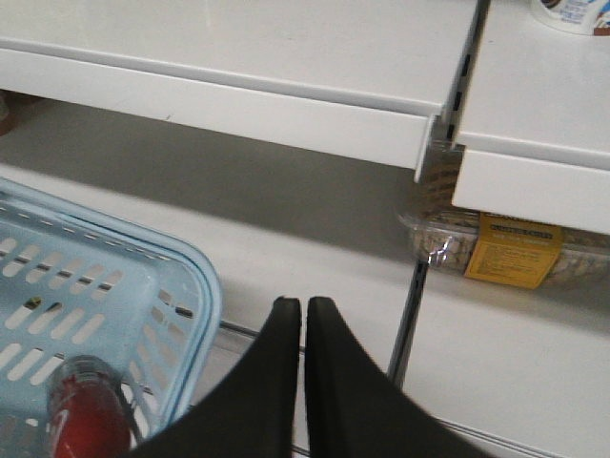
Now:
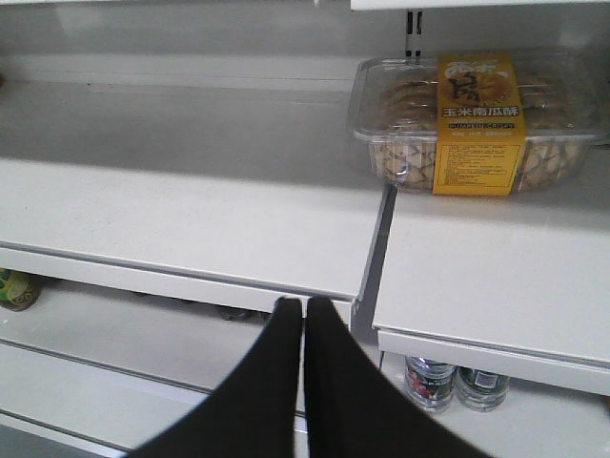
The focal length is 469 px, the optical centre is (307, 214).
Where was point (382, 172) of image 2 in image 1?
[418, 249]
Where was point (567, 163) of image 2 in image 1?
[594, 270]
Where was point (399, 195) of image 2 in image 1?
[430, 271]
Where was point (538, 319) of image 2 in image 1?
[554, 423]
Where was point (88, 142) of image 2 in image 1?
[132, 170]
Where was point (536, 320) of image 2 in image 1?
[552, 424]
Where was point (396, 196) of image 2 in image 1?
[427, 272]
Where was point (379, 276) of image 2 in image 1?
[408, 355]
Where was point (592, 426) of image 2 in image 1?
out of view
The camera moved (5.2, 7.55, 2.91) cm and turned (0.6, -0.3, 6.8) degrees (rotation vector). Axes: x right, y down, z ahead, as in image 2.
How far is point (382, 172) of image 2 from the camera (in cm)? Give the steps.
In image 1: (418, 249)
Lens distortion: small
Corrected for the turn = (418, 249) rotated by (-0.6, 0.3, -6.8) degrees = (424, 240)
Disparity in y = 240 − 172 = 68 px
Pixels from centre = 240 − 214 = 26 px
Depth = (focal length × move down − pixels from centre × move ahead) ÷ disparity = (469 × 7.55 − 26 × 2.91) ÷ 68 = (3540.95 − 75.66) ÷ 68 = 3465.29 ÷ 68 = 51.0 cm
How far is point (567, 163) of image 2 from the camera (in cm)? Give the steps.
In image 1: (594, 270)
Lens distortion: small
Corrected for the turn = (594, 270) rotated by (-0.6, 0.3, -6.8) degrees = (603, 240)
Disparity in y = 240 − 163 = 77 px
Pixels from centre = 240 − 214 = 26 px
Depth = (focal length × move down − pixels from centre × move ahead) ÷ disparity = (469 × 7.55 − 26 × 2.91) ÷ 77 = (3540.95 − 75.66) ÷ 77 = 3465.29 ÷ 77 = 45.0 cm
